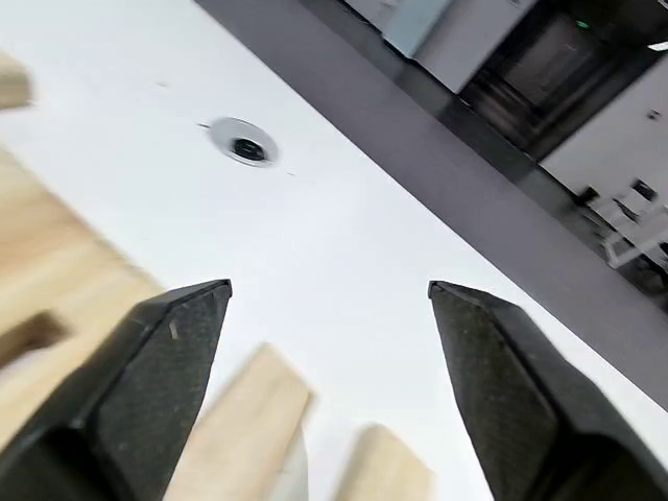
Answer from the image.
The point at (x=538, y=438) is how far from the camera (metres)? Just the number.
0.053

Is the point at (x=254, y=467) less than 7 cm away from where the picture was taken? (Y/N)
N

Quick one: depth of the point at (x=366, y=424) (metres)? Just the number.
0.186

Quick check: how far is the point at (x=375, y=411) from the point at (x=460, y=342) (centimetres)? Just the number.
13.5

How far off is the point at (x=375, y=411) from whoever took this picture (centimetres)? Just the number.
19.3

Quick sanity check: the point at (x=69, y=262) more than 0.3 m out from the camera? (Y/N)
N

